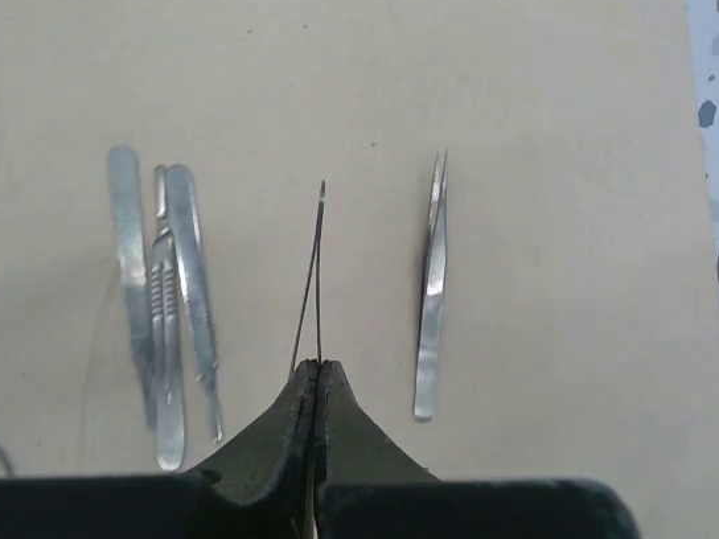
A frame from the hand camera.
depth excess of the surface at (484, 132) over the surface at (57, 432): 4.5 cm
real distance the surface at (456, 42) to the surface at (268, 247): 13.7 cm
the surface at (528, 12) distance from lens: 26.5 cm
